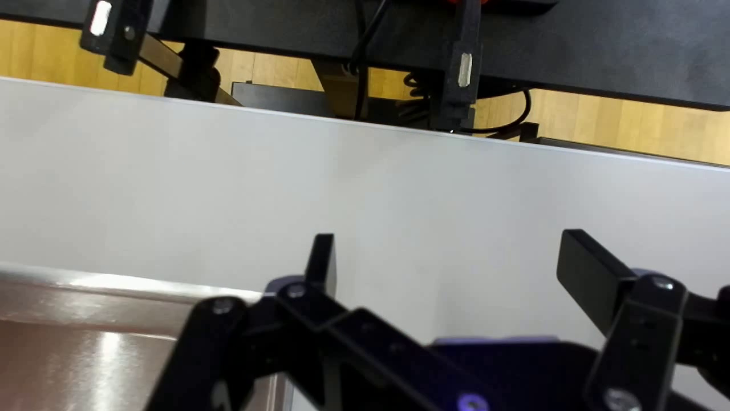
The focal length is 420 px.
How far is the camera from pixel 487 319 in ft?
0.870

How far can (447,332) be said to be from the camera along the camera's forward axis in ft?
0.862

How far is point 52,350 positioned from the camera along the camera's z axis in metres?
0.265

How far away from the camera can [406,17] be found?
0.909 ft

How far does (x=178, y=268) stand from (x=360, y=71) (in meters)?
0.176

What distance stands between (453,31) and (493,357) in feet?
0.657

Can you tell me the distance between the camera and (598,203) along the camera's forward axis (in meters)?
0.268

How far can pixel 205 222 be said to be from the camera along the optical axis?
0.264 m

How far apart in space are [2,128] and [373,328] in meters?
0.299

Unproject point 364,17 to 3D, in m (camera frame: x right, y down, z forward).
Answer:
(-0.002, -0.124, 0.274)

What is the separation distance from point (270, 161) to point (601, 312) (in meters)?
0.200

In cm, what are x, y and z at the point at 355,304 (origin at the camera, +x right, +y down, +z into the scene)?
(-0.8, 6.1, 26.2)

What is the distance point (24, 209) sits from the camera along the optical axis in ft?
0.868

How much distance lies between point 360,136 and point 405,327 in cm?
12.4

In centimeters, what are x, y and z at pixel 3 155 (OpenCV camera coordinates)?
(-23.0, -3.3, 26.5)

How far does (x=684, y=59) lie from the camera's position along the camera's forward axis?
0.894 ft

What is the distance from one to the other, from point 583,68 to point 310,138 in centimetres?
18.3

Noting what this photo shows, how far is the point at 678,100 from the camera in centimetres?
27.5
